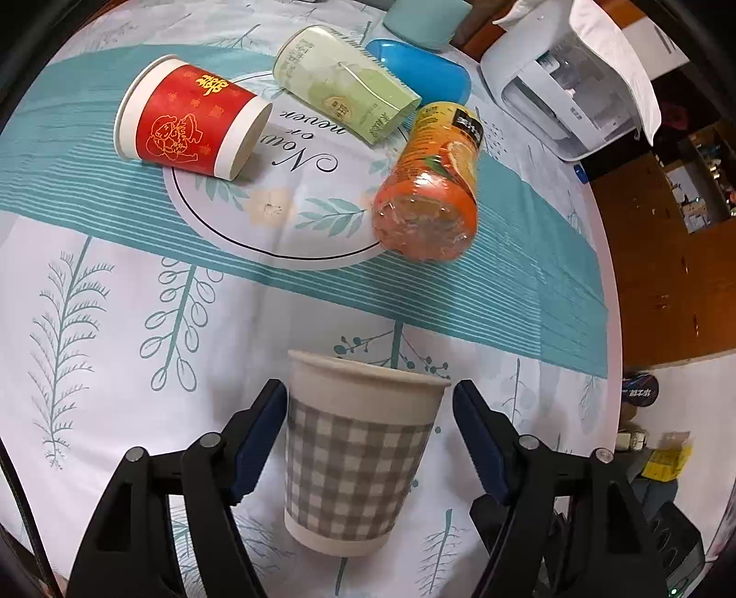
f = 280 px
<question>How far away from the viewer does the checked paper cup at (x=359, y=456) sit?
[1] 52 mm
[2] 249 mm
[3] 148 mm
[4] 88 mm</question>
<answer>[4] 88 mm</answer>
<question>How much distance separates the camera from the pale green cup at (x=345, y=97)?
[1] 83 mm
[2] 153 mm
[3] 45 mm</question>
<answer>[2] 153 mm</answer>
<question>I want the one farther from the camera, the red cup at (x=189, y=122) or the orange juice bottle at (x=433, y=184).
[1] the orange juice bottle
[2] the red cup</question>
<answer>[1] the orange juice bottle</answer>
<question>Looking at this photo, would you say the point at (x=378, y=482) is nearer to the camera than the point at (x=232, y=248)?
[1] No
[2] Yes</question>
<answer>[2] Yes</answer>
